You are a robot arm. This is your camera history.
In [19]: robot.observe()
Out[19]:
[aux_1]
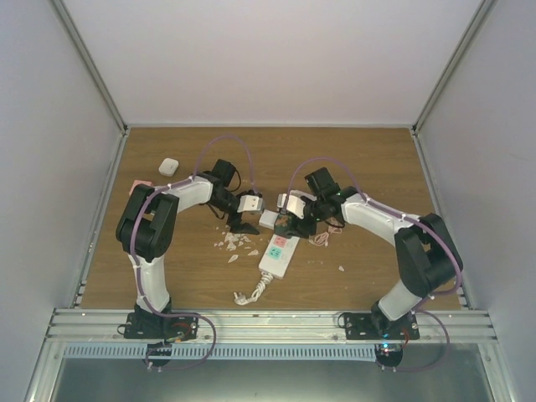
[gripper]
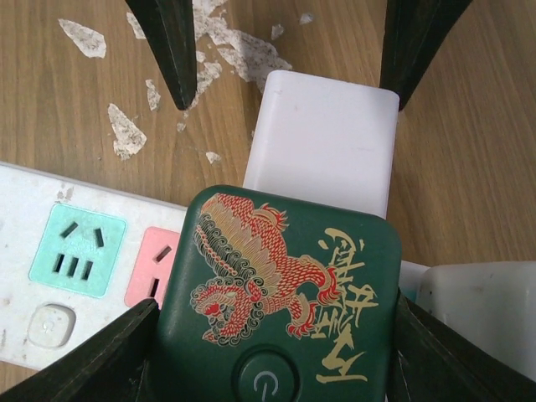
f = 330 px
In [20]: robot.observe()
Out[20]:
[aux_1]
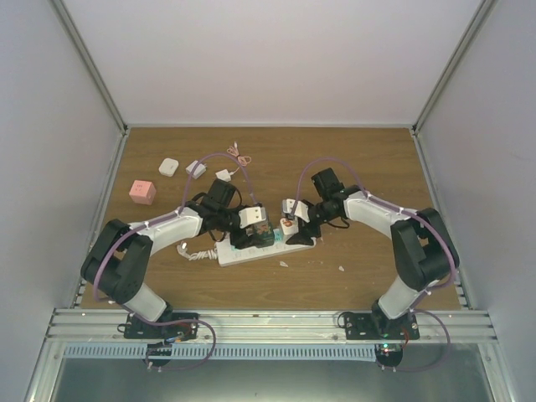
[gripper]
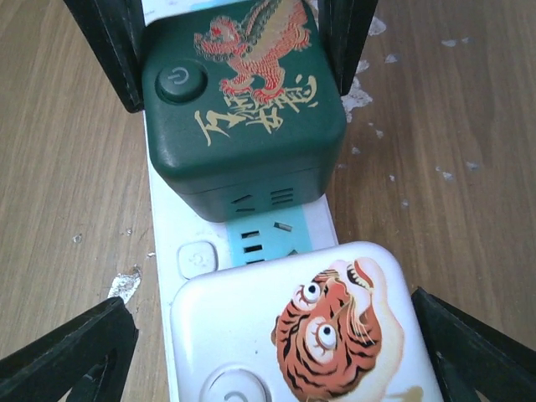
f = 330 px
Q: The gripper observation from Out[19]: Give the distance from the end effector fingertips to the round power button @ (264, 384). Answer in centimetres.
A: 2.5 centimetres
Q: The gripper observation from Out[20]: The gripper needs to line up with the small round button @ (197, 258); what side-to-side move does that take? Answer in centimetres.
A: left: 3.0 centimetres
